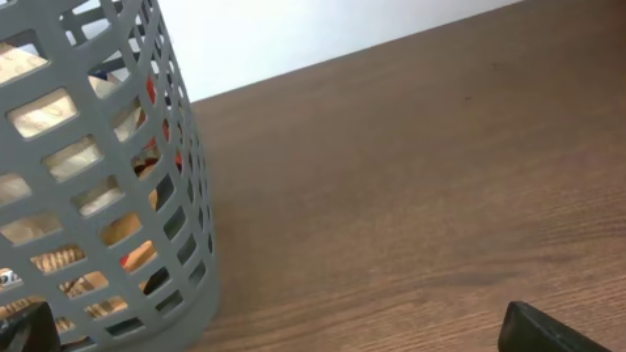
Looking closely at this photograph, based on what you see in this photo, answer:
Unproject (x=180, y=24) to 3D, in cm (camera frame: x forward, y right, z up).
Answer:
(55.1, -17.8, 20.3)

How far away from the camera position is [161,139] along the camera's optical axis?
0.226 metres

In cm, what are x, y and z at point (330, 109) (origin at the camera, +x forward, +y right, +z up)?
(49.5, 1.9, 7.7)

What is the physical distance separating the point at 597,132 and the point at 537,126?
44 millimetres

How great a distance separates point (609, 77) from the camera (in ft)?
1.394

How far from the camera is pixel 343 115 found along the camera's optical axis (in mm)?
478

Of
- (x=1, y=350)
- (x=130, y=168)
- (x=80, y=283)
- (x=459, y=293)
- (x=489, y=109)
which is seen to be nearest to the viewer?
(x=1, y=350)

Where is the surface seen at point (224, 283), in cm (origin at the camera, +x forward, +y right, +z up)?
(32.1, -6.8, -8.2)

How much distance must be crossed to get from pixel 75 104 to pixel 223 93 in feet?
1.437

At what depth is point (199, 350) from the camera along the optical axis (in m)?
0.279

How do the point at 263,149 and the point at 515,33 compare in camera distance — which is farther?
the point at 515,33

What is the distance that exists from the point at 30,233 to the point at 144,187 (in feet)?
0.191

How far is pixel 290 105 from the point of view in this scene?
527 mm

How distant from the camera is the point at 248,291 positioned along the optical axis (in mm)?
310

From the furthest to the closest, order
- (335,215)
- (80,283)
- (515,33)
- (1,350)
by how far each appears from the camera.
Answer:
(515,33), (335,215), (80,283), (1,350)

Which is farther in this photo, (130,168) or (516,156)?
(516,156)

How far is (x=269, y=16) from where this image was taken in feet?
1.863

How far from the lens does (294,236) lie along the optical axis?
34.5 centimetres

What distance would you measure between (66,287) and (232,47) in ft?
1.405

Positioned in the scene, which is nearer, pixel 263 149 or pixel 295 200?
pixel 295 200

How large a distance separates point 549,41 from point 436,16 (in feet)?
0.521

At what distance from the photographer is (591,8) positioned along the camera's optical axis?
554mm

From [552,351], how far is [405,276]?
0.711 ft
